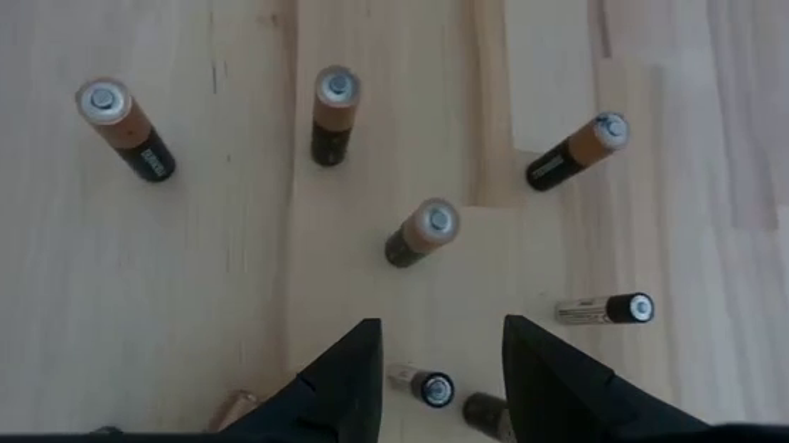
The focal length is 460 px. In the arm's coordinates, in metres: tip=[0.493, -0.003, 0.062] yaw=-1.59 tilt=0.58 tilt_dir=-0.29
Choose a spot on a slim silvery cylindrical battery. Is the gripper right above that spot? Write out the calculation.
Slim silvery cylindrical battery: pixel (620, 307)
Going straight down, the gripper lands at: (386, 341)
Offset right in the picture ≈ 0.074 m
Offset up in the picture ≈ 0.011 m
Picture right, in the arm's axes = (cos(yaw), sin(yaw)) = (cos(-1.59), sin(-1.59)) = (-0.019, -1.000)
Picture up, in the arm's axes = (-sin(yaw), cos(yaw)) = (1.000, -0.019)
Move = offset right × picture right + offset up × picture up = 0.074 × (-0.019, -1.000) + 0.011 × (1.000, -0.019) = (0.010, -0.074) m
Target = tip + move = (0.493, -0.003) + (0.010, -0.074) = (0.503, -0.077) m
Distance to move = √(0.010² + (-0.074)²) = 0.075 m
Lined up (within 0.02 m)? 0.075 ≥ 0.02, so no
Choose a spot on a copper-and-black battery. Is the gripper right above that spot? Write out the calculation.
Copper-and-black battery: pixel (336, 104)
Going straight down, the gripper lands at: (386, 341)
Offset right in the picture ≈ -0.023 m
Offset up in the picture ≈ 0.068 m
Picture right, in the arm's axes = (cos(yaw), sin(yaw)) = (cos(-1.59), sin(-1.59)) = (-0.019, -1.000)
Picture up, in the arm's axes = (-sin(yaw), cos(yaw)) = (1.000, -0.019)
Move = offset right × picture right + offset up × picture up = -0.023 × (-0.019, -1.000) + 0.068 × (1.000, -0.019) = (0.068, 0.022) m
Target = tip + move = (0.493, -0.003) + (0.068, 0.022) = (0.561, 0.019) m
Distance to move = √(0.068² + 0.022²) = 0.071 m
Lined up (within 0.02 m)? 0.071 ≥ 0.02, so no
